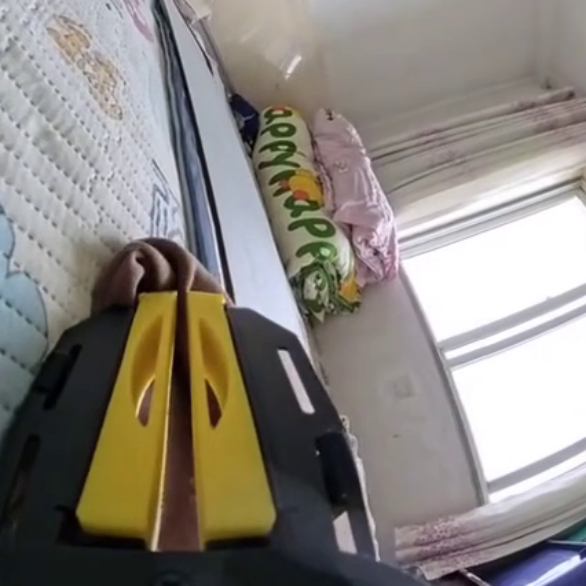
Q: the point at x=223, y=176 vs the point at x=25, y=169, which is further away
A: the point at x=223, y=176
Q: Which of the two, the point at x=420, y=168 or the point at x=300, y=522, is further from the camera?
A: the point at x=420, y=168
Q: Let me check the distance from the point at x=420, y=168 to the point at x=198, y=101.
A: 228.7 centimetres
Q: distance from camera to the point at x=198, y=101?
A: 56.2 centimetres
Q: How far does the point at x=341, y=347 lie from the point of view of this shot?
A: 217.0 centimetres
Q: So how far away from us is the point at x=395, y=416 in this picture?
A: 194.5 centimetres
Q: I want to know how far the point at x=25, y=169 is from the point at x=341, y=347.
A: 211.7 centimetres
